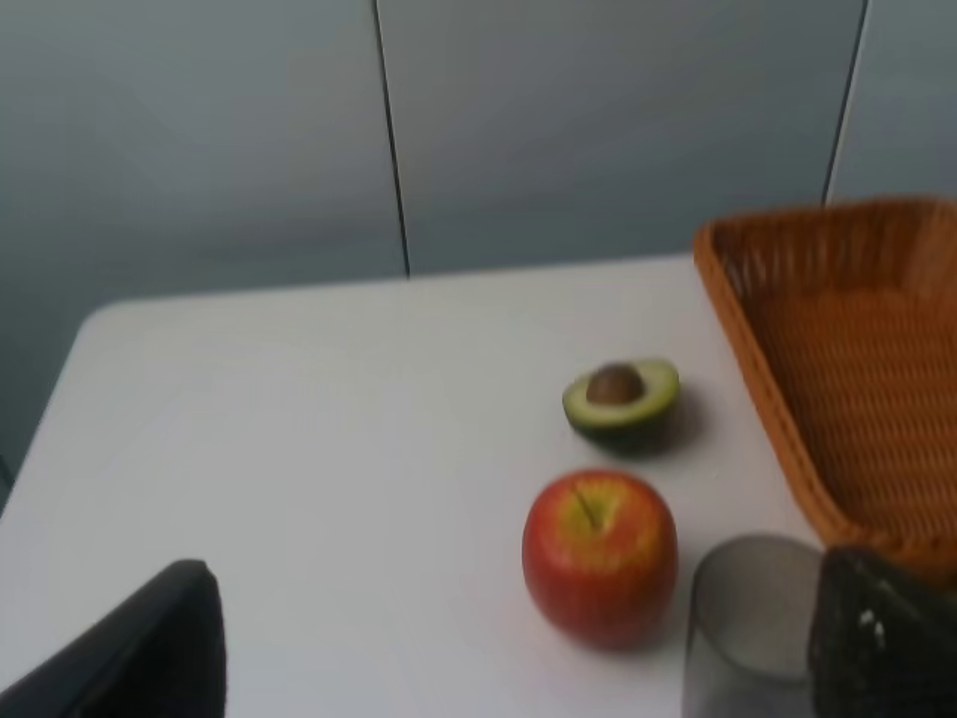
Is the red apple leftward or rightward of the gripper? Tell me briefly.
My answer: right.
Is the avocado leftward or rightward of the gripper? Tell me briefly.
My answer: right.
